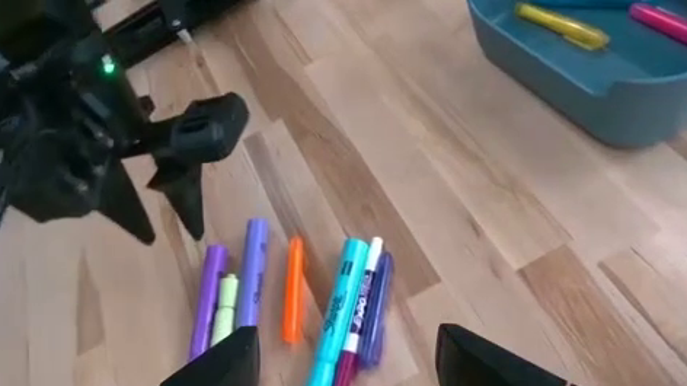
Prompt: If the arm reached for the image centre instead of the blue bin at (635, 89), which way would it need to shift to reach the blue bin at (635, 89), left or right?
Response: right

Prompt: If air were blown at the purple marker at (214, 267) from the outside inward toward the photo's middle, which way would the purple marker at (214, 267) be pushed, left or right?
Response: right

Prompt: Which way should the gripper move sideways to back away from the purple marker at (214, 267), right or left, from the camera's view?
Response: right

